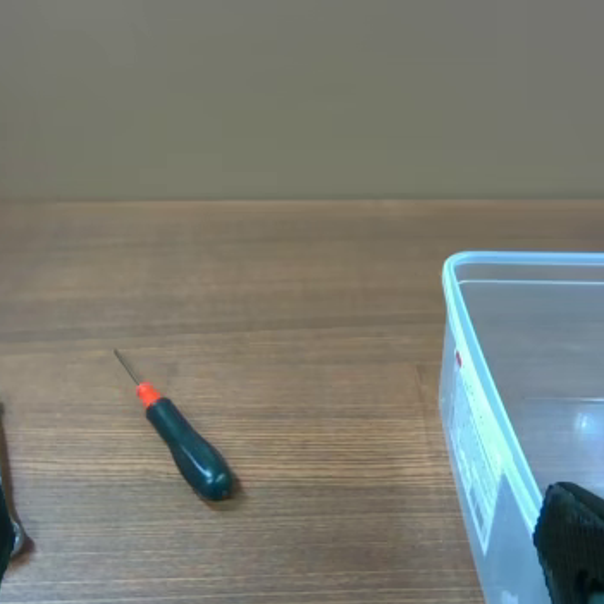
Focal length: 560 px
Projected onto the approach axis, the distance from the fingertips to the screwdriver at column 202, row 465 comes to 16 centimeters.
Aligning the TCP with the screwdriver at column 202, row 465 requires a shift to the left.
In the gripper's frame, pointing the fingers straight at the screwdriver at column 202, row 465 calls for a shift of 4 centimeters left and 13 centimeters down.
